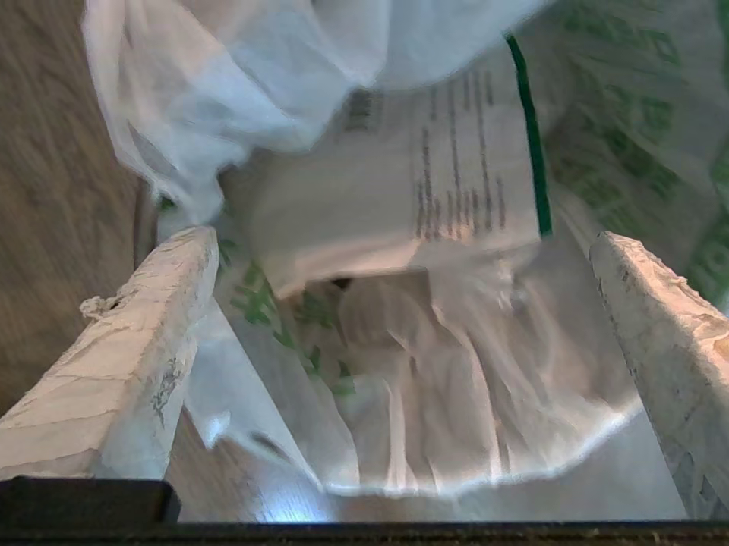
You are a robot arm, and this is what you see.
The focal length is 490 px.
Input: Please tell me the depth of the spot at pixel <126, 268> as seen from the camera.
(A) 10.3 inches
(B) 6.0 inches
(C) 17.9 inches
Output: (C)
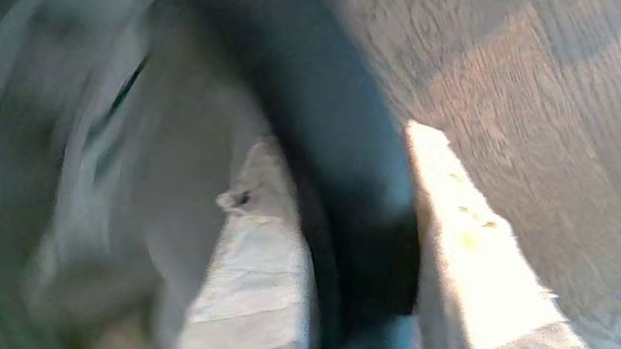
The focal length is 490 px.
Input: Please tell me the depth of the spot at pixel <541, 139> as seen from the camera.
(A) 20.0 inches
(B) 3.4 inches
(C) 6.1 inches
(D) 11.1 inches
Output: (A)
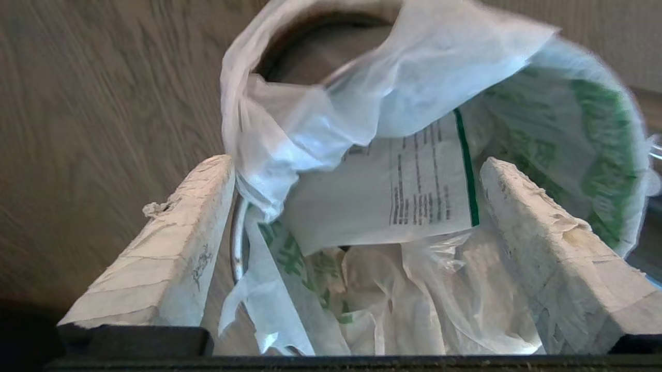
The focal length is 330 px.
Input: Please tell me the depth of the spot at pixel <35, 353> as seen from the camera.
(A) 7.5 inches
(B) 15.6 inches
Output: (B)
